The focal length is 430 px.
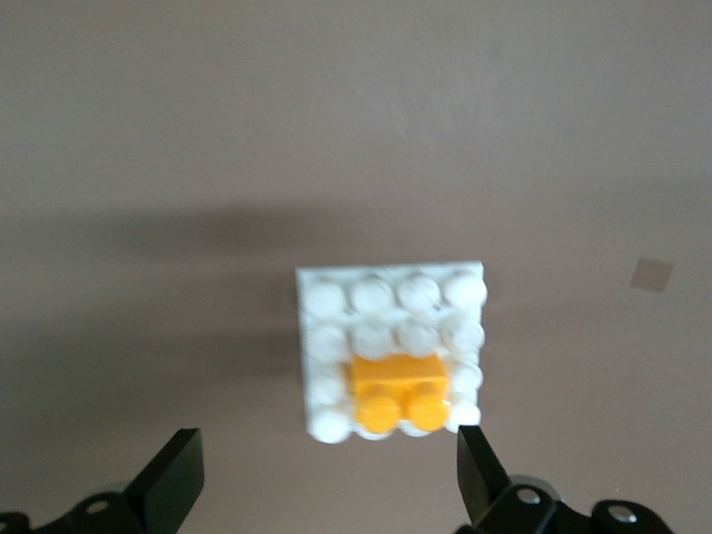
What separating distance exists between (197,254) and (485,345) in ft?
0.705

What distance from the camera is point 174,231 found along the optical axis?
0.282 metres

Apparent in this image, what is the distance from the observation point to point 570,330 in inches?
12.69

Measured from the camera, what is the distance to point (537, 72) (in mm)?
274

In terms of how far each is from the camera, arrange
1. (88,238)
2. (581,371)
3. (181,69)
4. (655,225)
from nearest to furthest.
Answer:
(181,69)
(88,238)
(655,225)
(581,371)

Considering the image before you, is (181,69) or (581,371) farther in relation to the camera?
(581,371)

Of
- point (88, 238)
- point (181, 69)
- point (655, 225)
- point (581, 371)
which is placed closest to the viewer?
point (181, 69)

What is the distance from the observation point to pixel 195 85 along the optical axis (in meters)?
0.261

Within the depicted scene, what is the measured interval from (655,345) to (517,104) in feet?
0.708

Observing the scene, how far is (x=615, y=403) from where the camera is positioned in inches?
13.47

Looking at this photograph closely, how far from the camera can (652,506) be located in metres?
0.373

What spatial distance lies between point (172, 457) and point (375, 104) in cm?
22.6

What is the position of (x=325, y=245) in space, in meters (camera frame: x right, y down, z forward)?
(-0.023, -0.018, 0.292)

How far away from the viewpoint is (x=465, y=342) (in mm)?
293

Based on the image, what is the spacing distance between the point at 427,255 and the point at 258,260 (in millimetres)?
116

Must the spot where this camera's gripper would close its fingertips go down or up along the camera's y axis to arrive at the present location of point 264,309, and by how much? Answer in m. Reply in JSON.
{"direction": "up", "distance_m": 0.036}

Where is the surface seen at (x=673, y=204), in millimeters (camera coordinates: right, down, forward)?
(223, -48, 304)

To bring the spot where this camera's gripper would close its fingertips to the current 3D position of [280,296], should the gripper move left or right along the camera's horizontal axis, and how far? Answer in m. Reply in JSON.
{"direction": "left", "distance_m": 0.044}

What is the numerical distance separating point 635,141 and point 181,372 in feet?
1.160

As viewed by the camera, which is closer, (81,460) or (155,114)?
(155,114)

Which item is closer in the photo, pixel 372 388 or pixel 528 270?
pixel 372 388

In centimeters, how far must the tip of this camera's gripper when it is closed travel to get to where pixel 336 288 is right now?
12.7

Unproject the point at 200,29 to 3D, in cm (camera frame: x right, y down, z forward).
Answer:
(-9.4, -14.4, 25.4)

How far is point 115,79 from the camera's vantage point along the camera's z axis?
0.843 ft

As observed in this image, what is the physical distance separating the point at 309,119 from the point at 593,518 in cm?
24.6

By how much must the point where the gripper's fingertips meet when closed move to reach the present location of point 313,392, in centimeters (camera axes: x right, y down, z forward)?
(-2.2, 2.1, 13.5)

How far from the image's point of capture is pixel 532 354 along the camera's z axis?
0.325m
